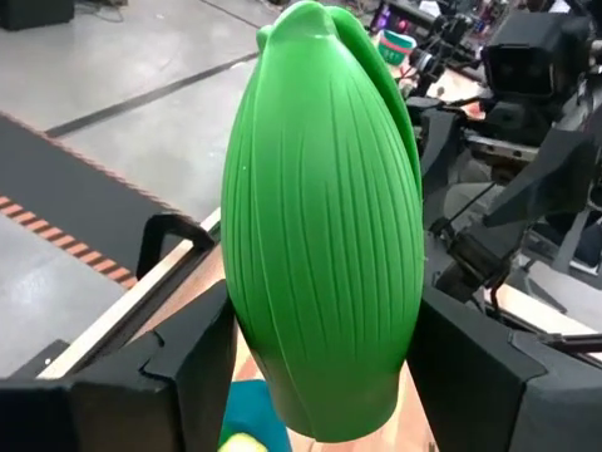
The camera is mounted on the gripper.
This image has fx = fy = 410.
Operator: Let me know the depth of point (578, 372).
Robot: 62 millimeters
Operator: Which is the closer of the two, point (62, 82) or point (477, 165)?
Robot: Point (477, 165)
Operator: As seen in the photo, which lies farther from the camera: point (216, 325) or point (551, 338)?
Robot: Point (551, 338)
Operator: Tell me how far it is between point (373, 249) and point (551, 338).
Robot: 698 millimeters
